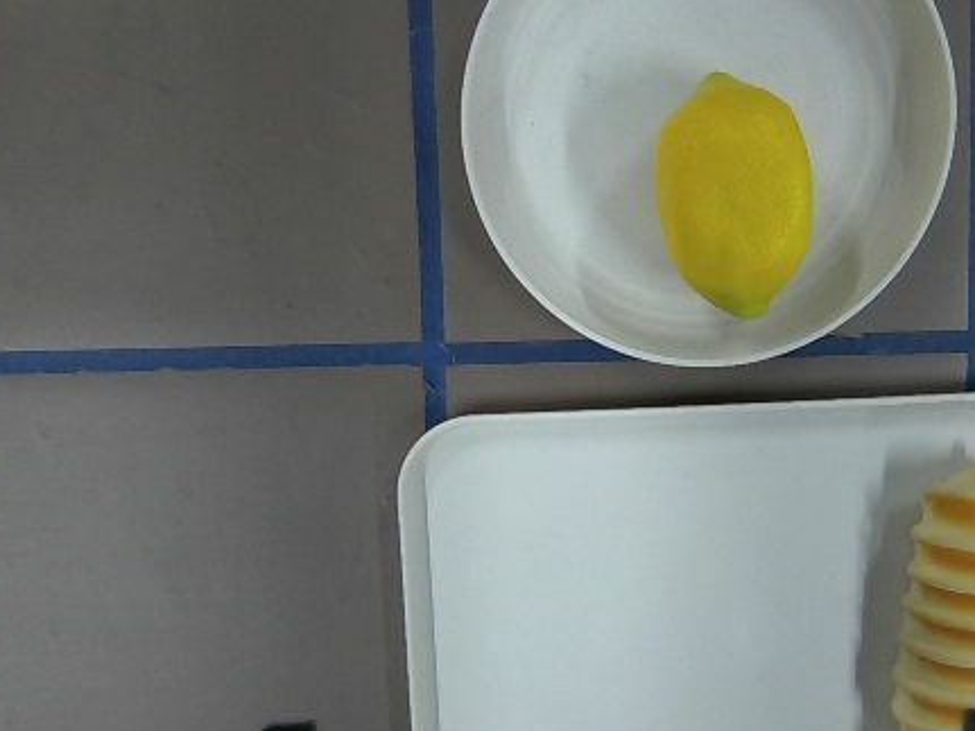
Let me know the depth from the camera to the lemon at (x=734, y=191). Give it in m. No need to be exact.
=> 0.39m
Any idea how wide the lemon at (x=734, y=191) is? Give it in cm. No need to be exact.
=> 6cm
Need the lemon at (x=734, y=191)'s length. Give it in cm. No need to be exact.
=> 9cm
